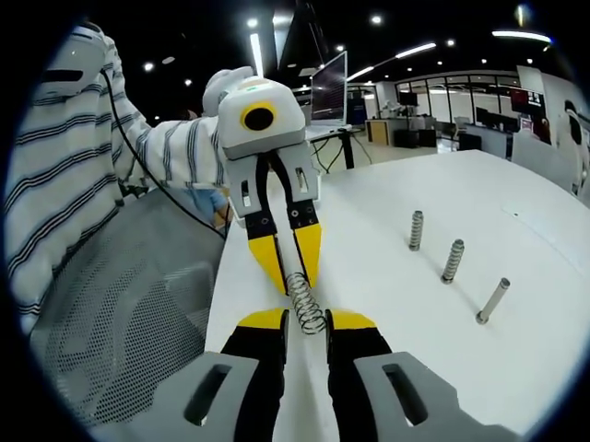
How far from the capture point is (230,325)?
7.92 inches

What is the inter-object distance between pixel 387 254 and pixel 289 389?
209mm

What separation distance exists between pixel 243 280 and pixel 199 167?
18.0 cm

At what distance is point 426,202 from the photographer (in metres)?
0.353

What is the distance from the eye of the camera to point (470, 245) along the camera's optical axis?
0.706 feet

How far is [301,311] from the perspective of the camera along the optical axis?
124mm

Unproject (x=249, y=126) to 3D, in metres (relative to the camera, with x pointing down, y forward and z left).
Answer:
(-0.077, 0.135, 0.042)

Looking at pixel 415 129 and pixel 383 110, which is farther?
pixel 383 110

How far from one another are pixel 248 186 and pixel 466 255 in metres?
0.295

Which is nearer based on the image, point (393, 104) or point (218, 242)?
point (218, 242)

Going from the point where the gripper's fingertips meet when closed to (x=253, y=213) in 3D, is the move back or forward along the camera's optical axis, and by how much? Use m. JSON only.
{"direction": "forward", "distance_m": 0.030}

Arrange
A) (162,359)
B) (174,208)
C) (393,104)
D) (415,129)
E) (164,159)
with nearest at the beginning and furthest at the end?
1. (162,359)
2. (164,159)
3. (174,208)
4. (415,129)
5. (393,104)

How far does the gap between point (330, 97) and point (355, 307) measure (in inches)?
24.48

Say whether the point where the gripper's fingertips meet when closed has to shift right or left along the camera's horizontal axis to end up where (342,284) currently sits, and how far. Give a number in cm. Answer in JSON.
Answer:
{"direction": "right", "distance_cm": 4.4}

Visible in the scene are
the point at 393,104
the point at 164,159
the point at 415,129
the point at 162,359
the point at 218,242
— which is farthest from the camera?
the point at 393,104

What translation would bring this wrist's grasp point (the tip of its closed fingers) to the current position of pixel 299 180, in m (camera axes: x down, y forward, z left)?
(-0.101, 0.042, 0.007)

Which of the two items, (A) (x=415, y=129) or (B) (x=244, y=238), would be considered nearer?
(B) (x=244, y=238)

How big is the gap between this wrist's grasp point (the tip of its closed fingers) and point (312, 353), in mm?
69

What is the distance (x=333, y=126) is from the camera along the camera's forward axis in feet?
1.842

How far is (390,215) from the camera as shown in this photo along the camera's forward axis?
13.37 inches

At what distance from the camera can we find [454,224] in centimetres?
26.8

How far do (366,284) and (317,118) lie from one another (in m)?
0.701

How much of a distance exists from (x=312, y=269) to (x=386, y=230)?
0.206 meters

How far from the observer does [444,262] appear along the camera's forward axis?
0.208 meters

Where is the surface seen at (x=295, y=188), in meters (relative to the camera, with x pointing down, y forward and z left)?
(-0.031, 0.163, 0.006)

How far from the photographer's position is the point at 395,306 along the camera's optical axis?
0.181m

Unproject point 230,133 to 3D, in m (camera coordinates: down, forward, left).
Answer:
(-0.075, 0.140, 0.060)
